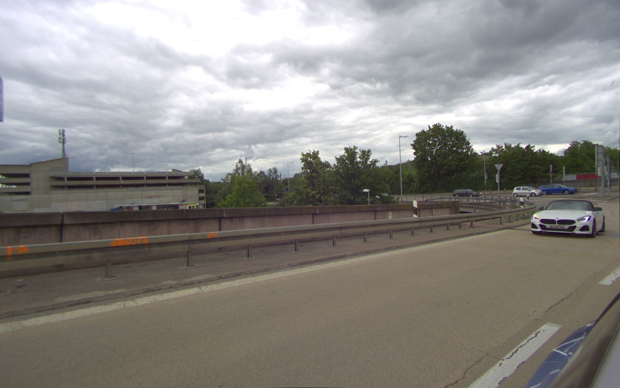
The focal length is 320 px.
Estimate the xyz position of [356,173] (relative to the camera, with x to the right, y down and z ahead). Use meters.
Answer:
(6.85, -2.20, 43.34)

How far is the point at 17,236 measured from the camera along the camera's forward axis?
524 centimetres

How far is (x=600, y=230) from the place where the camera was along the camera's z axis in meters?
12.7

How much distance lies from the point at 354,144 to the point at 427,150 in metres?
39.5

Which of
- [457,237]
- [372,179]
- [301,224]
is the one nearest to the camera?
[301,224]

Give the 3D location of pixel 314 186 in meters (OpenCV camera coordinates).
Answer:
(1.02, -0.41, 40.08)

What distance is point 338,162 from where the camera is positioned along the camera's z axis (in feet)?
147

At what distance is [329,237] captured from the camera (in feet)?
32.5

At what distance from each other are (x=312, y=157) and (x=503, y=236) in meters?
29.1

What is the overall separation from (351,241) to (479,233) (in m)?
5.77

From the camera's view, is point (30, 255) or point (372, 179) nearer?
point (30, 255)

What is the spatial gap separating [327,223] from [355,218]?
9.60 feet

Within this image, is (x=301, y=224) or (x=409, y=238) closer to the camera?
(x=301, y=224)

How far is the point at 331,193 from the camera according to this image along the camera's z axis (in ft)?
124

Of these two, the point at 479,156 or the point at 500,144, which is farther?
the point at 479,156

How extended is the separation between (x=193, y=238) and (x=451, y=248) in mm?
6732

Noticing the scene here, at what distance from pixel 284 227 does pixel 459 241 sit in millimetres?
5995

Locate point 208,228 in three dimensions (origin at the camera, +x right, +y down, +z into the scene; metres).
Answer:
(-2.25, 0.85, 7.38)

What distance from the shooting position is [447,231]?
12.0 m

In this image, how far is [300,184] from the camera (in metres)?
37.8

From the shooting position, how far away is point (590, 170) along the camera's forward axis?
70.3 metres

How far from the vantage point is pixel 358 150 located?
44.3 m

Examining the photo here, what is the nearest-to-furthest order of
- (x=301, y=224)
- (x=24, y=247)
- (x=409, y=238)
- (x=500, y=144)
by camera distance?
(x=24, y=247) < (x=301, y=224) < (x=409, y=238) < (x=500, y=144)
